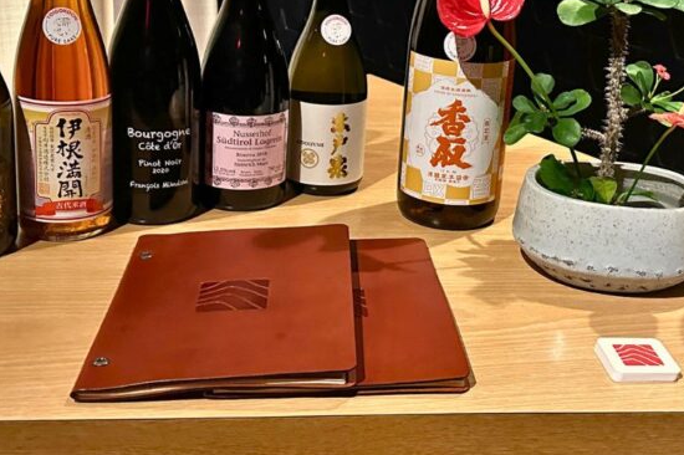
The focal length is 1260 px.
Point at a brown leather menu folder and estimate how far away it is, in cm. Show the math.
Position in the image: (229, 317)
Edges: (91, 344), (351, 289)
Size in the image = √((351 - 91)² + (344 - 289)²) = 266 px
True size ≈ 20.3 cm
Distance from the camera = focal length · true size / size in the image = 1260 · 20.3 / 266 = 96.2 cm
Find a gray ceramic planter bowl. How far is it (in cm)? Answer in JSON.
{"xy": [616, 234], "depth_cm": 104.1}
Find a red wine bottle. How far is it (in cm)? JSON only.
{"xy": [156, 82], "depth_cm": 109.4}
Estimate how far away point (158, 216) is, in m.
1.129
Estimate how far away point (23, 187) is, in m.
1.057
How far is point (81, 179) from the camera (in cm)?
105.9
